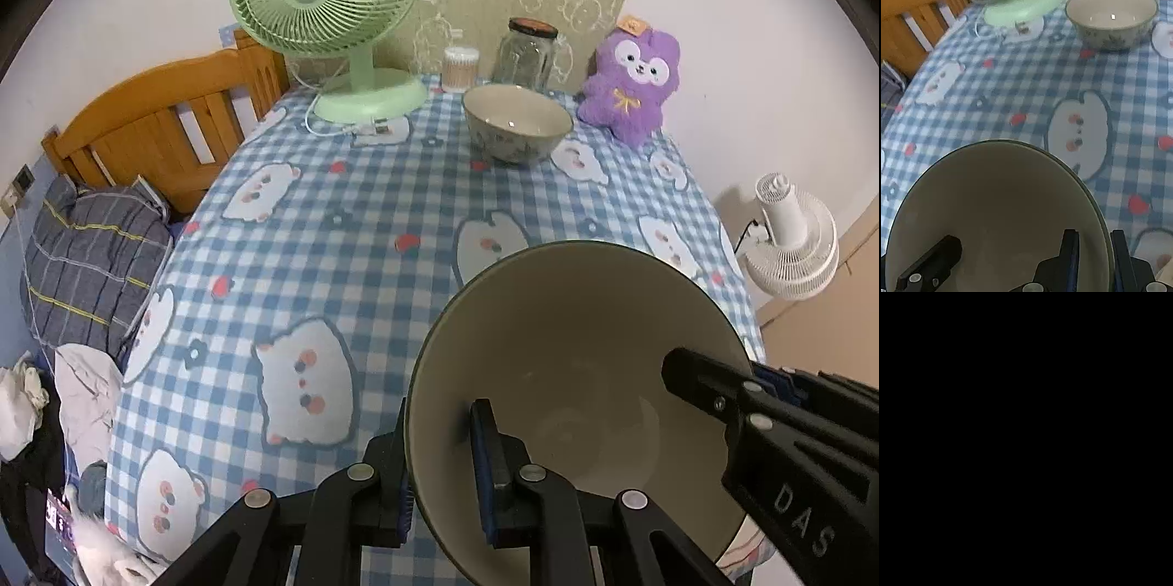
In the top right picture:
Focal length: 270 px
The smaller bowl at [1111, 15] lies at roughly 35.0 centimeters from the camera.
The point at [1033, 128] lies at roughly 32.8 centimeters from the camera.
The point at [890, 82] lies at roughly 92.2 centimeters from the camera.
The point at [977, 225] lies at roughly 15.7 centimeters from the camera.
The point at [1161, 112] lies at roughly 28.5 centimeters from the camera.
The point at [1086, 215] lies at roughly 10.6 centimeters from the camera.
